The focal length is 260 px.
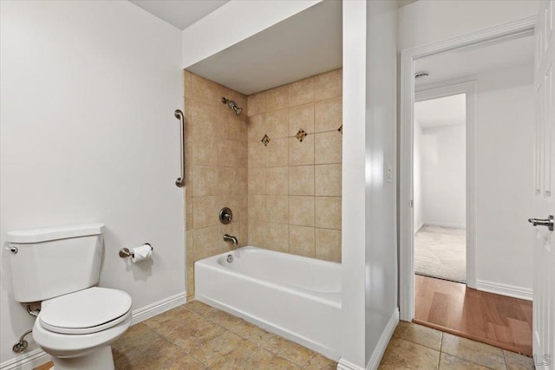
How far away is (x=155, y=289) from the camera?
2.09m

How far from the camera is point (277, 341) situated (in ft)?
5.63

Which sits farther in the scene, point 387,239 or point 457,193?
point 457,193

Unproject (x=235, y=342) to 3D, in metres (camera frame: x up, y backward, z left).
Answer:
(-1.03, -1.71, 0.27)

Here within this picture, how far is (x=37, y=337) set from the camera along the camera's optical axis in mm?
1143

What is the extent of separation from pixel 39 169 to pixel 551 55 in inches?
101

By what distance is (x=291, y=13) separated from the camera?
1.57 meters

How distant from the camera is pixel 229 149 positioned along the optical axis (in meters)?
2.66

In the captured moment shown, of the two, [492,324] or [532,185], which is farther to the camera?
[532,185]

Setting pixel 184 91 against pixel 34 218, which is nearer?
pixel 34 218

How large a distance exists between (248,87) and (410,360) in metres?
2.53

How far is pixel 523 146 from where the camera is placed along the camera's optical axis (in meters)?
2.40

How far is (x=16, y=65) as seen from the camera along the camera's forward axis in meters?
1.45

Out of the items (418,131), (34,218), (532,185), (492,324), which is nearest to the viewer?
(34,218)

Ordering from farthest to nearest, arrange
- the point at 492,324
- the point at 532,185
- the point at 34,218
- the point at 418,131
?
the point at 418,131 → the point at 532,185 → the point at 492,324 → the point at 34,218

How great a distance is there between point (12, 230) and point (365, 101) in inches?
78.4

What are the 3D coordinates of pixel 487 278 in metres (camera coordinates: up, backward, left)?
(-0.89, -2.49, -1.99)

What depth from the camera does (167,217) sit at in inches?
84.9

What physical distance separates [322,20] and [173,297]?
234 centimetres

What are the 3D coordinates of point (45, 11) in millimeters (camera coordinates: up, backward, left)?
(1017, -1539, 1360)

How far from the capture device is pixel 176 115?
85.8 inches

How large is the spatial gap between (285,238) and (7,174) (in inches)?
80.7

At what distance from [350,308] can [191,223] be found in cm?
151
